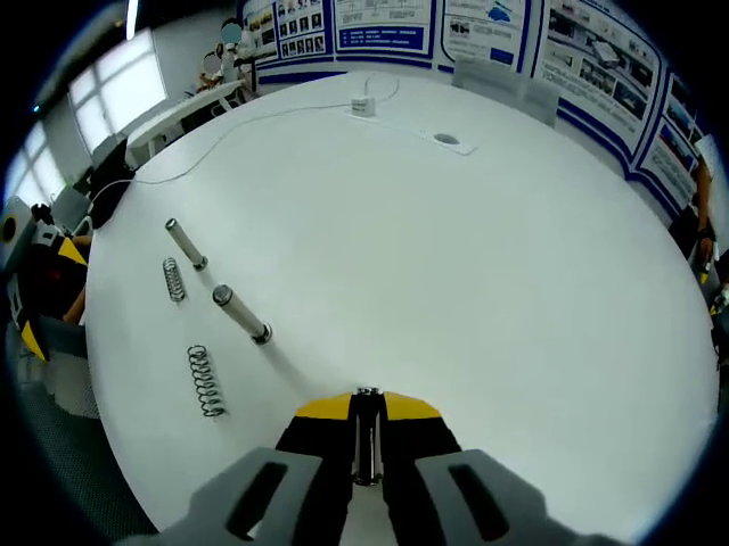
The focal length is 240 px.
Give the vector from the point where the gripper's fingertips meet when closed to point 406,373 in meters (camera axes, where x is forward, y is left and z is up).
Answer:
(0.016, -0.019, 0.003)

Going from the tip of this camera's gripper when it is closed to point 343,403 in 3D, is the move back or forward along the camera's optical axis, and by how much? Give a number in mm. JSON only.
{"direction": "back", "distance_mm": 34}

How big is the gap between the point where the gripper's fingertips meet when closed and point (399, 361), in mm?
28

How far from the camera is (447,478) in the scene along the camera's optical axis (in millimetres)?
45

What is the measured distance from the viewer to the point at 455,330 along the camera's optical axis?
0.157 m

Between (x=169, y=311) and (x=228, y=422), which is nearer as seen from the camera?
(x=228, y=422)

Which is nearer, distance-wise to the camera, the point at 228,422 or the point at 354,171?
the point at 228,422

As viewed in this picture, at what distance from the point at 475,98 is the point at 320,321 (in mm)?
820

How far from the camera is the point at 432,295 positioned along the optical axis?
0.563 feet

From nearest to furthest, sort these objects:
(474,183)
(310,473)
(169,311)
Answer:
(310,473) → (169,311) → (474,183)

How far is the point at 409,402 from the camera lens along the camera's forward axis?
0.302 ft

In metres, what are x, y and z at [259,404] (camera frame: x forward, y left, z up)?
(0.128, 0.071, -0.080)

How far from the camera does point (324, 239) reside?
0.660ft

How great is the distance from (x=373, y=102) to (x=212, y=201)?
320 mm

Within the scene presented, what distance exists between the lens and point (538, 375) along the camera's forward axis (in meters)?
0.134

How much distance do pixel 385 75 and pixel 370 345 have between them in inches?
40.57

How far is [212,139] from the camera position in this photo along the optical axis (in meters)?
0.380

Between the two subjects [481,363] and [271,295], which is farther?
[271,295]

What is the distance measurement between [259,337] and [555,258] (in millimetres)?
276

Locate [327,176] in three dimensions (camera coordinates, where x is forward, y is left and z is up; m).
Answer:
(0.254, 0.047, 0.119)

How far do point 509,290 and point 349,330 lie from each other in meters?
0.132

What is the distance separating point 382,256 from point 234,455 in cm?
18.6

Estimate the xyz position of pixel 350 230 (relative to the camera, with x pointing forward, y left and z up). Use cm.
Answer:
(20.7, 1.6, 4.4)

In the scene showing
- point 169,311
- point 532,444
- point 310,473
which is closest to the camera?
point 310,473

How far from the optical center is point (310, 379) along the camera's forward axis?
5.49 inches

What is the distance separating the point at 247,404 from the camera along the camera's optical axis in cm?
12.8

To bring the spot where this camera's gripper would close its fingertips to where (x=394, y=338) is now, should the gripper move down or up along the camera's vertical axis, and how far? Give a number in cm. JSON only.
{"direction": "up", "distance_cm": 2.4}
